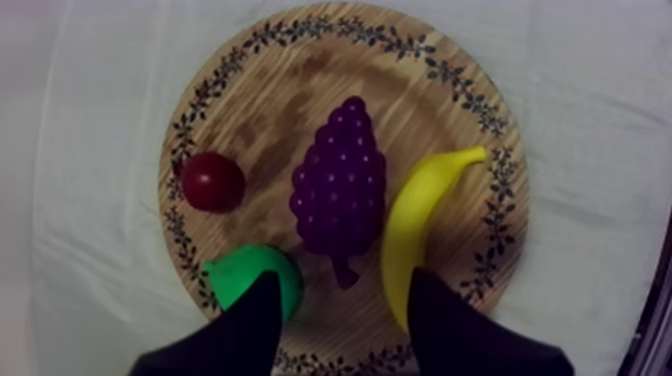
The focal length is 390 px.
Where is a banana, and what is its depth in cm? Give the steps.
Position in the image: (430, 184)
Opposite edges: (386, 298), (452, 152)
Size in pixels = sqrt((452 - 386)**2 + (298 - 152)**2) = 160 px
Physical size ~ 11.8 cm
Depth = focal length * physical size / size in pixels = 390 * 11.8 / 160 = 28.8 cm
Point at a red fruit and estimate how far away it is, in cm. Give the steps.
Position in the image: (211, 174)
Opposite edges: (212, 152), (212, 211)
Size in pixels = 211 - 152 = 59 px
Physical size ~ 4.9 cm
Depth = focal length * physical size / size in pixels = 390 * 4.9 / 59 = 32.4 cm
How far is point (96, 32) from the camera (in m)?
0.38
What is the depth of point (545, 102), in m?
0.27
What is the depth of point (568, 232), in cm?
27.3
